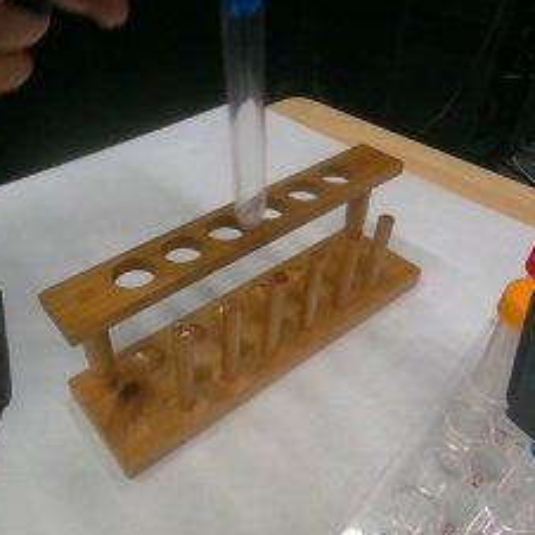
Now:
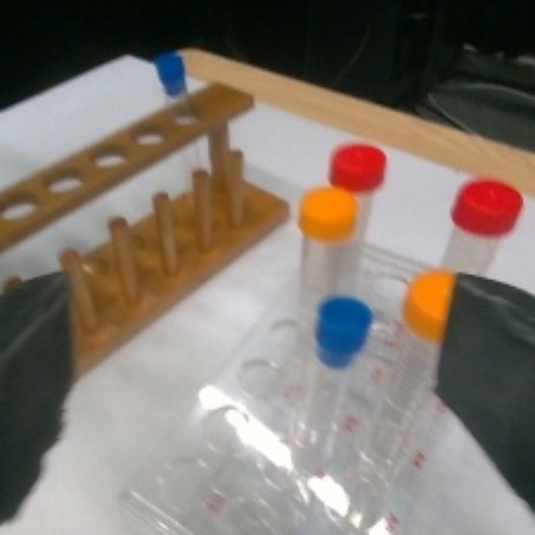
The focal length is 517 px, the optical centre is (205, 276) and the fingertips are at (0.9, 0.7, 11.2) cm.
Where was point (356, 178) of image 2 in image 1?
out of view
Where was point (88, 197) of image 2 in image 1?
[249, 248]
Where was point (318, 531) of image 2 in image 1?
out of view
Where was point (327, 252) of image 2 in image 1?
[508, 337]
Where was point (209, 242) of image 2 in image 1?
[345, 301]
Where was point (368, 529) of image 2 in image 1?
out of view
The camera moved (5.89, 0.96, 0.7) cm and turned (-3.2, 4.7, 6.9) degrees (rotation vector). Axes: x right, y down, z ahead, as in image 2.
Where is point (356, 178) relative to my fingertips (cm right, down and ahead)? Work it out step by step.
Match in image 1: out of view, so can't triangulate
Estimated depth ≈ 19.2 cm
Right of the camera = (x − centre x) × depth ÷ focal length = (356 − 205) × 19.2 ÷ 517 = 5.6 cm
Down from the camera = (y − centre y) × depth ÷ focal length = (178 − 276) × 19.2 ÷ 517 = -3.6 cm
Offset = (right, down, depth) − fingertips = (5.6, -3.6, 19.2) − (0.9, 0.7, 11.2) = (4.7, -4.3, 8.0) cm
Between the fingers? no
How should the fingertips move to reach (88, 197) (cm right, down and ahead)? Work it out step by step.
Match in image 1: (249, 248)
Lens distortion: small
Corrected for the turn = (249, 248) rotated by (3.2, -4.7, -6.9) degrees = (201, 217)
Shift in x = 201 − 88 = 113 px
Pixels from centre = 201 − 205 = -4 px
Depth = (focal length × move right − pixels from centre × move ahead) ÷ shift = (517 × 5.89 − (-4) × 0.7) ÷ 113 = (3045.13 − (-2.8)) ÷ 113 = 3047.93 ÷ 113 = 27.0 cm
Right of the camera = (x − centre x) × depth ÷ focal length = (88 − 205) × 27.0 ÷ 517 = -6.1 cm
Down from the camera = (y − centre y) × depth ÷ focal length = (197 − 276) × 27.0 ÷ 517 = -4.1 cm
Offset = (right, down, depth) − fingertips = (-6.1, -4.1, 27.0) − (0.9, 0.7, 11.2) = (-7.0, -4.8, 15.8) cm
Between the fingers? no
